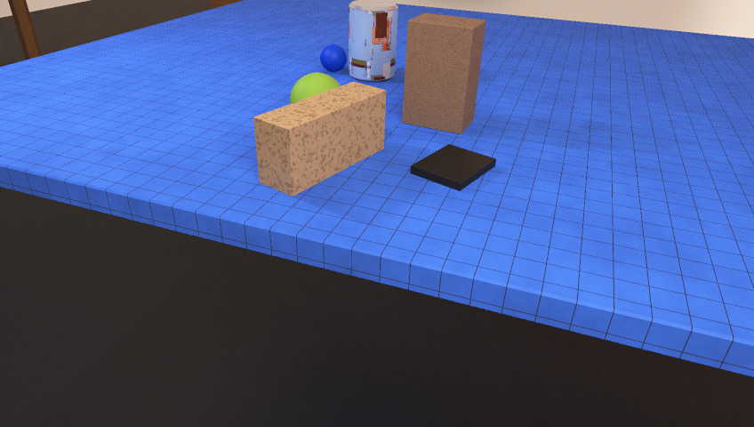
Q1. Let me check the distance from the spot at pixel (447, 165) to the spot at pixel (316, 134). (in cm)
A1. 14

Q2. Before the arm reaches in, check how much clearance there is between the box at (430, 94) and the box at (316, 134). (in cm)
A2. 8

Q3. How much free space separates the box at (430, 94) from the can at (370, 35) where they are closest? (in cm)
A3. 13

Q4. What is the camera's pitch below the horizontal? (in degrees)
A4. 31

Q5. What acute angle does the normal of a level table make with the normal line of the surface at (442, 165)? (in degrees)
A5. 0

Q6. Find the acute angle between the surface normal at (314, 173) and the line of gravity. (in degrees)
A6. 90

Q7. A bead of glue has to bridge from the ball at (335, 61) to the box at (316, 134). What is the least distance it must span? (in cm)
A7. 26

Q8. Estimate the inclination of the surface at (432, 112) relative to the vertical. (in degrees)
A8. 0

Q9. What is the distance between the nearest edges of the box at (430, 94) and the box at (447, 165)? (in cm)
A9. 6

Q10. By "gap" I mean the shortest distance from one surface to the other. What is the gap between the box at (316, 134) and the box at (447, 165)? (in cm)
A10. 6

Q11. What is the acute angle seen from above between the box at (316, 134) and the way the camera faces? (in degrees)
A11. 36

